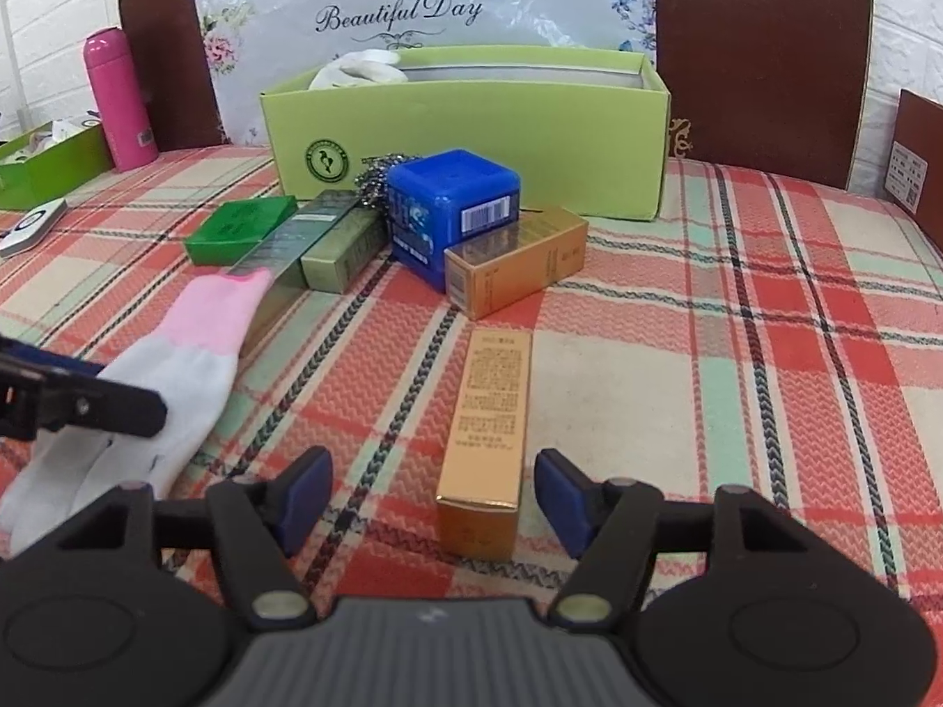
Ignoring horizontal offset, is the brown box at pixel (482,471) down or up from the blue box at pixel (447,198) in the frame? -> down
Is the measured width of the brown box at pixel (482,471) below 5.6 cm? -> yes
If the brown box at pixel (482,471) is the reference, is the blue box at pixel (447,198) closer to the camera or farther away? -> farther
